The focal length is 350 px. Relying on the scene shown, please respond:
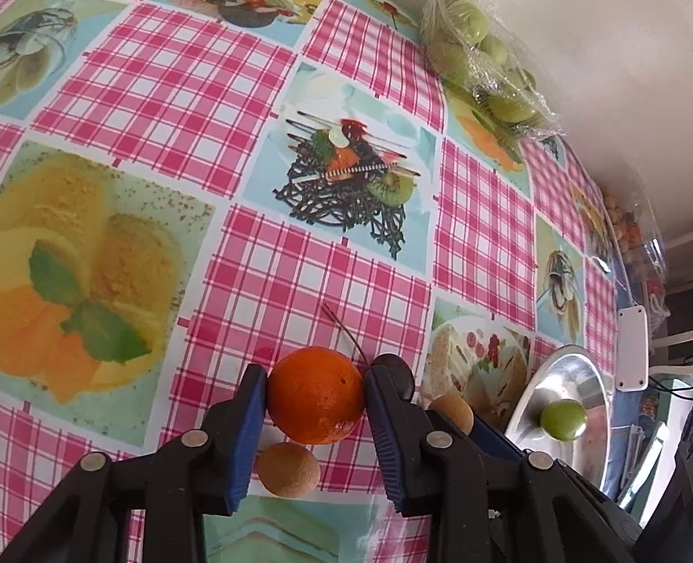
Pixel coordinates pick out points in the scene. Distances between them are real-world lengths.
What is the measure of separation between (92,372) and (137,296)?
0.038 m

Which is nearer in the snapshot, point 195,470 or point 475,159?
point 195,470

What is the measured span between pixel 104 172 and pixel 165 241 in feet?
0.157

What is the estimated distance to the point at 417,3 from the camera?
297mm

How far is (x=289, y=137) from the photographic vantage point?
180 mm

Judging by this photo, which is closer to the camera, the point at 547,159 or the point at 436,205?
the point at 436,205

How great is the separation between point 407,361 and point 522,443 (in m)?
0.141

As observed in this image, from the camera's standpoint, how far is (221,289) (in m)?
0.145

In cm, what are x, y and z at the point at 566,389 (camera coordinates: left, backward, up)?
(-20.5, -26.1, -9.8)

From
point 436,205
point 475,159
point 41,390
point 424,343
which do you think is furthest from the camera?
point 475,159

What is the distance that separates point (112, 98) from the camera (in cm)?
13.3

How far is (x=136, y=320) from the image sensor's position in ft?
0.406

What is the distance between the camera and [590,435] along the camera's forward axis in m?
0.264

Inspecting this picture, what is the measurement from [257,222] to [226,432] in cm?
10.7

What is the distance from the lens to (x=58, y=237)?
0.364ft

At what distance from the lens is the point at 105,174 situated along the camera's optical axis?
12.6 cm

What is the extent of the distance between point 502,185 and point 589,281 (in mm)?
190

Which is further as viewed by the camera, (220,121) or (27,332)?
(220,121)

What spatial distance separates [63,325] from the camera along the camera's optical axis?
0.350 feet

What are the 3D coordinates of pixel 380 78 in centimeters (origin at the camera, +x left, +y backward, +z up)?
(-2.9, -23.0, 15.4)

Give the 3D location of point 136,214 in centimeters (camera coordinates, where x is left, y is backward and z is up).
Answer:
(9.3, -13.2, 3.1)

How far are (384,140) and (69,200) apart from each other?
18.9 centimetres

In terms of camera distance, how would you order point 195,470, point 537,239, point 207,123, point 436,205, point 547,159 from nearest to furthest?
point 195,470 < point 207,123 < point 436,205 < point 537,239 < point 547,159
